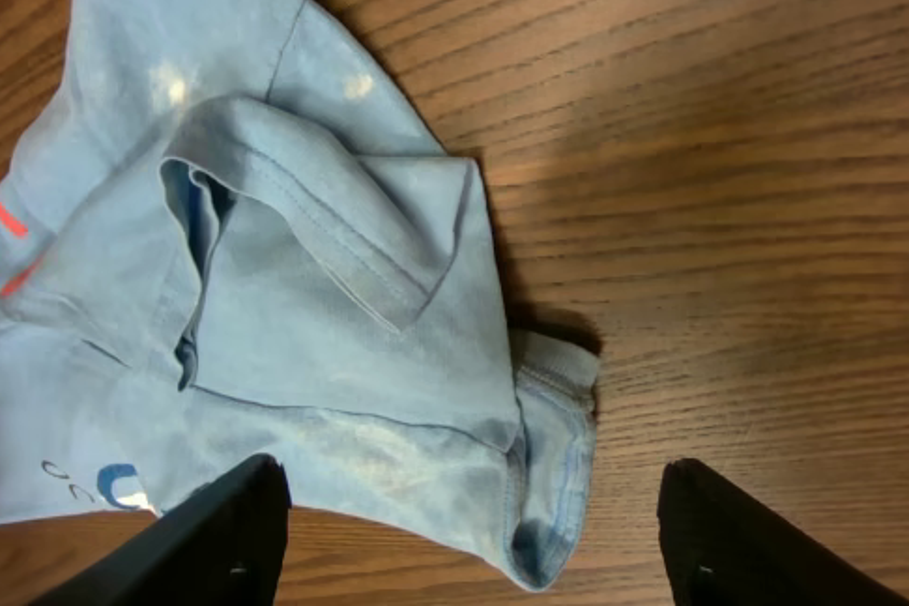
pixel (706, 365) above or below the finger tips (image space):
above
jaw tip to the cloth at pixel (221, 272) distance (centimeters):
13.9
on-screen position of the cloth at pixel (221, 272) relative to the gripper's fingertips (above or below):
above
